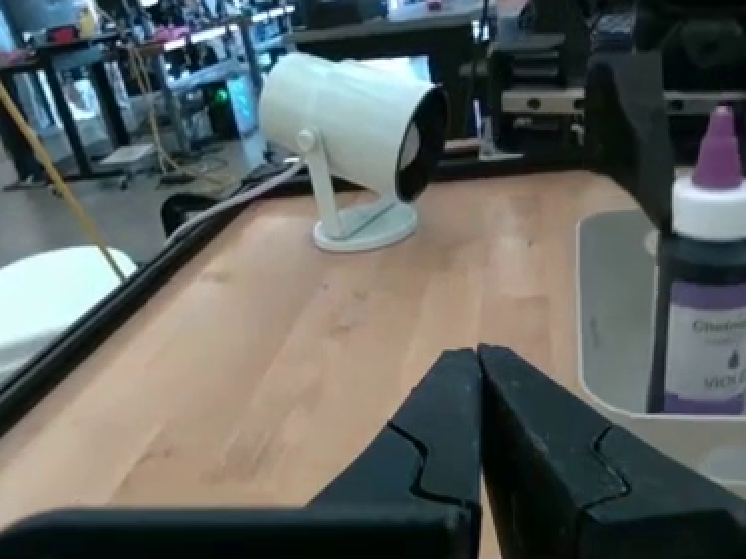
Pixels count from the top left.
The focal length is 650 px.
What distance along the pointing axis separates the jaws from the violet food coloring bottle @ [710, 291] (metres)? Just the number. 0.104
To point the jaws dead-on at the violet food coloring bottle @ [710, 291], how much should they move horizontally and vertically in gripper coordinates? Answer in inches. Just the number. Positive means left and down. (-3.6, 1.3)
